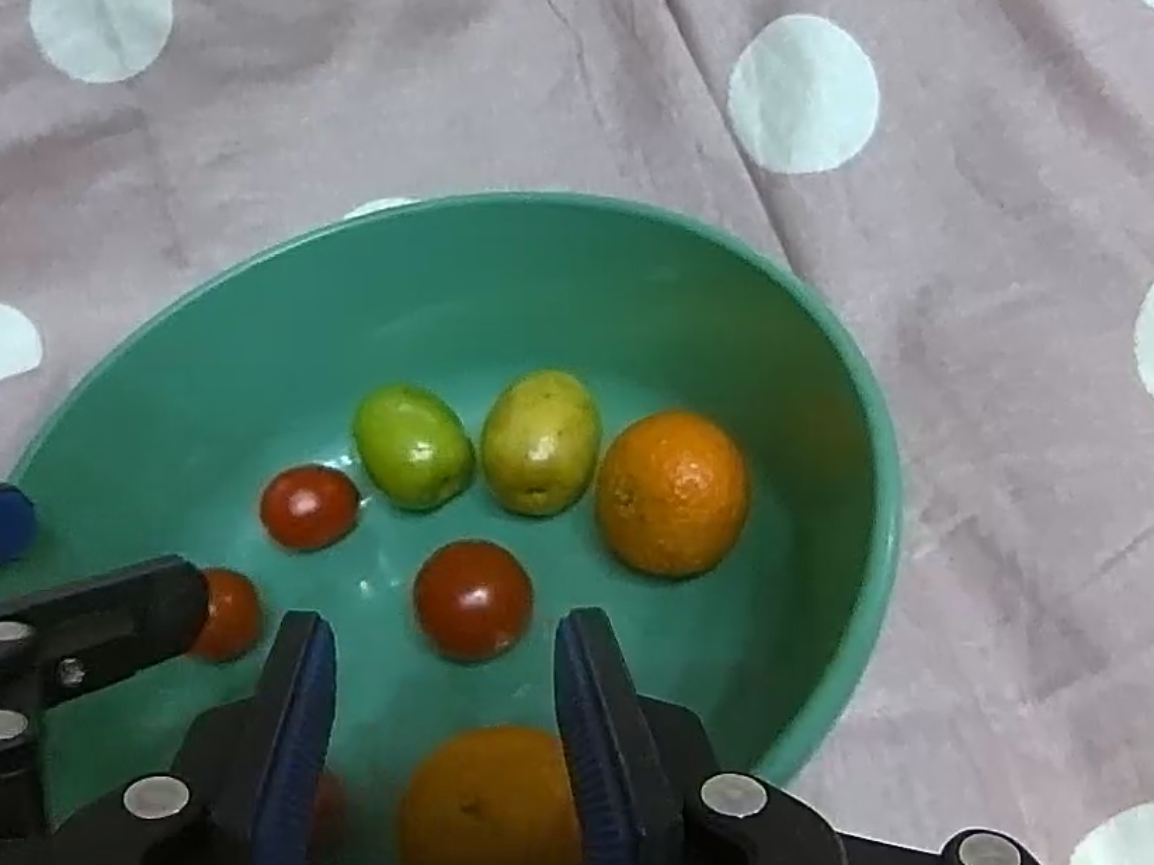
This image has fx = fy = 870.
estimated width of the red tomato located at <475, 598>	1.2 inches
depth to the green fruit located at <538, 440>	9.4 inches
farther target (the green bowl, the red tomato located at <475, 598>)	the green bowl
